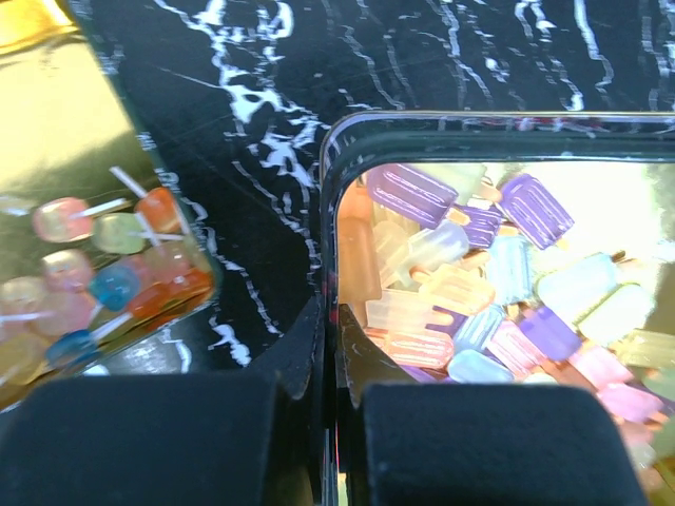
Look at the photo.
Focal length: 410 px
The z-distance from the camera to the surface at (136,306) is 207 millimetres.
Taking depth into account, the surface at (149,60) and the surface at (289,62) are 77 millimetres apart.
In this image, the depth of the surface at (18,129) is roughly 203 millimetres.
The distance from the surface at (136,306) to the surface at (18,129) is 106 millimetres.
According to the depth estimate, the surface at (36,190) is 207 millimetres from the camera.
